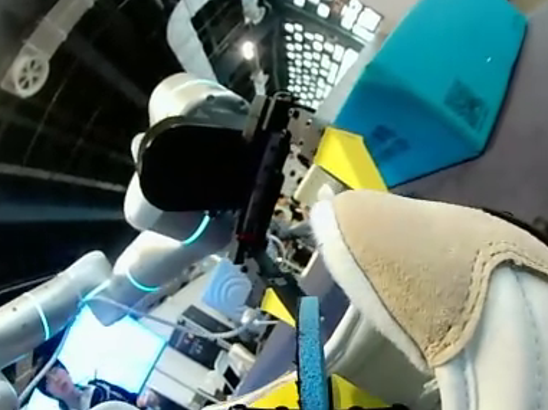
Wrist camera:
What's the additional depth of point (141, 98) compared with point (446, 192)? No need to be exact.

around 5.0 m

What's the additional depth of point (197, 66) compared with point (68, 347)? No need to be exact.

around 4.3 m

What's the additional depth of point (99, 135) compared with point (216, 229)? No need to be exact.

around 4.5 m

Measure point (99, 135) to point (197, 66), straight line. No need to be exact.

around 2.4 m

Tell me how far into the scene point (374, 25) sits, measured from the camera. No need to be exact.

around 5.2 m

